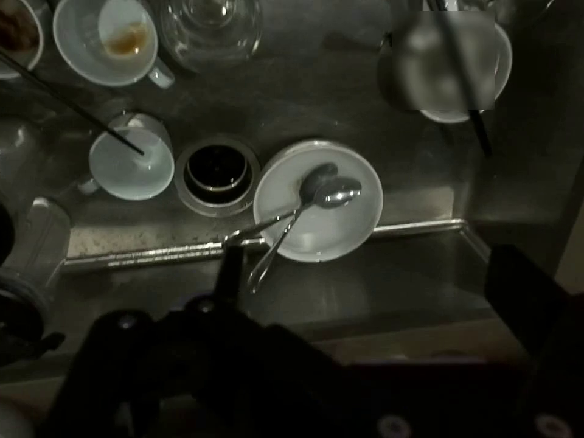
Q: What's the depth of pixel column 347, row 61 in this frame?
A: Looks like 52.5 centimeters.
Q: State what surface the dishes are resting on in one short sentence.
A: They are resting on the bottom of a gray metal sink.
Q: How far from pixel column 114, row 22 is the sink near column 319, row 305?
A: My estimate is 40.9 centimeters.
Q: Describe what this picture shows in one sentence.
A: A dim view from above shows used cups, glassware and a white dish with two spoons resting on it in a metal sink, with black gripper parts in the foreground.
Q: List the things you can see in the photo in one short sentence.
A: There are white cups, a white dish, two metal spoons, clear glassware, a drain, dark sticks and black gripper parts.
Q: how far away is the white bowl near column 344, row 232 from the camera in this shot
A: Roughly 61.4 centimeters.
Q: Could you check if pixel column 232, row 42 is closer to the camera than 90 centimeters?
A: Yes
